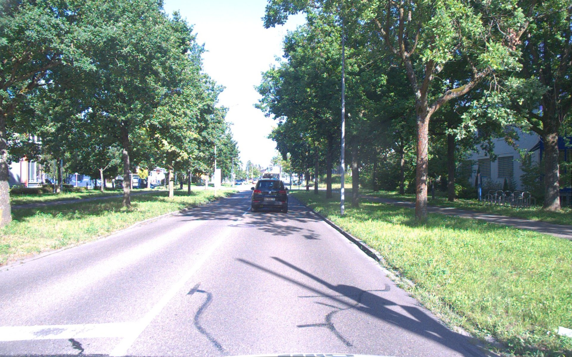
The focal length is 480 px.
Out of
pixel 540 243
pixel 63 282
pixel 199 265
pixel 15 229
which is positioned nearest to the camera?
pixel 63 282

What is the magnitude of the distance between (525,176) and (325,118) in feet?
51.4

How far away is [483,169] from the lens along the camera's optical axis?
4676 cm

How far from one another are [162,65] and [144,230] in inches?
217

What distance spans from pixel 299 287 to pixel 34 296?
12.1 ft

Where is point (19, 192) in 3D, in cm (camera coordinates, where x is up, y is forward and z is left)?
(-137, 3970, 2240)

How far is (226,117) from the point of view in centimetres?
4077

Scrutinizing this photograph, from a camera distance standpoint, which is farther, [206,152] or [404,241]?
[206,152]

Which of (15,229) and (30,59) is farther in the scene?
(15,229)

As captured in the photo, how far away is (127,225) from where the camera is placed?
17.0m

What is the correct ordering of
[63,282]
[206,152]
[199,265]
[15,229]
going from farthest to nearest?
1. [206,152]
2. [15,229]
3. [199,265]
4. [63,282]

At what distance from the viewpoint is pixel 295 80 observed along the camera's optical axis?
23785 mm

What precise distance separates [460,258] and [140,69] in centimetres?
1050

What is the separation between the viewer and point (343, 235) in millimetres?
14801

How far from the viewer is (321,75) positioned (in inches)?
881

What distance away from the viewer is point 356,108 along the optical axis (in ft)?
74.8

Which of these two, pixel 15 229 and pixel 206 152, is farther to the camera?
pixel 206 152

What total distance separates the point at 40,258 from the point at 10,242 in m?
2.32

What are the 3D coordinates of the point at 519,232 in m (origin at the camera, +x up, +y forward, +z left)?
(-1.51, 13.37, -6.35)

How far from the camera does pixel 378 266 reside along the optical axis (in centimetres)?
925

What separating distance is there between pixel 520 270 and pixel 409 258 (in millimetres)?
1938

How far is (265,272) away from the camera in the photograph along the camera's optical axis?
27.4 feet

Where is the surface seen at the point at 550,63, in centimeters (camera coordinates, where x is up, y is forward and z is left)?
(477, 2150, -1163)
